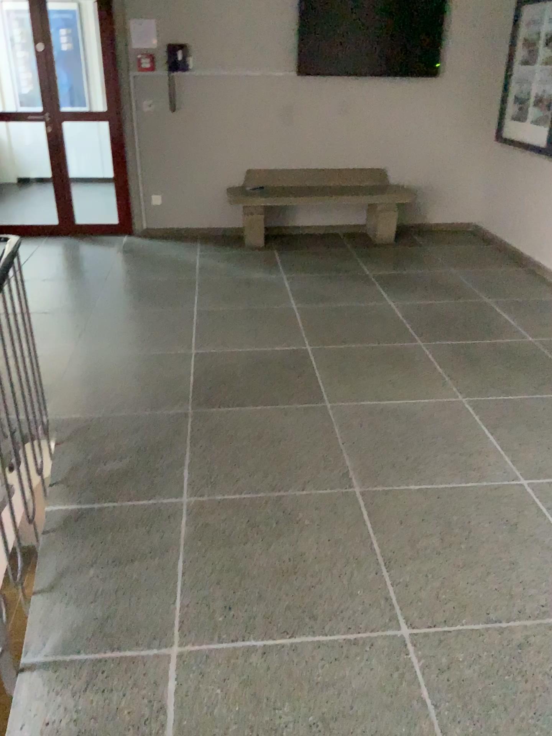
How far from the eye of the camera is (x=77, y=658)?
1.74 meters

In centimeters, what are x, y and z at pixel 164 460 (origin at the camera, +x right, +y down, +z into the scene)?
(-47, 43, 261)

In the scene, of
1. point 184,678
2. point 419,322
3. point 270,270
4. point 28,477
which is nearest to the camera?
point 184,678

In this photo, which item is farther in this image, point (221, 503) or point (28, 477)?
point (221, 503)

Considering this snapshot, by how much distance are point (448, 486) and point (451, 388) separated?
2.83 feet

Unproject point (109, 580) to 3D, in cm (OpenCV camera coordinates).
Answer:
(-54, 72, 200)

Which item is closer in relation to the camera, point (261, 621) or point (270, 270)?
point (261, 621)

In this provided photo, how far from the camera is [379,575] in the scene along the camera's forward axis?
6.67 feet

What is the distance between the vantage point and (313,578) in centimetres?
202

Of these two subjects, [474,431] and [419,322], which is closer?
[474,431]

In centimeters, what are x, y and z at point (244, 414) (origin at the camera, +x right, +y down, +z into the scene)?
(-15, 26, 296)

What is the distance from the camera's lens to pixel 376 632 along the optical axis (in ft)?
5.98

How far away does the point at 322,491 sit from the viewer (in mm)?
2428

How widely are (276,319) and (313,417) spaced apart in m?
1.23

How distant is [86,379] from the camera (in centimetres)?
326

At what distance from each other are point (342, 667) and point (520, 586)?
26.9 inches

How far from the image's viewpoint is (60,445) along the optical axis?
2.72 m

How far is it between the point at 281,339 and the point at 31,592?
2.17 m

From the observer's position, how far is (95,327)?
152 inches

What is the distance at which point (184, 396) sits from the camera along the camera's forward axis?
10.2 feet

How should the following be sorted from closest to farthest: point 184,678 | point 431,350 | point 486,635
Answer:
point 184,678 → point 486,635 → point 431,350

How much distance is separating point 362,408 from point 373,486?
2.03 ft

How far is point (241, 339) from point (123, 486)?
58.9 inches
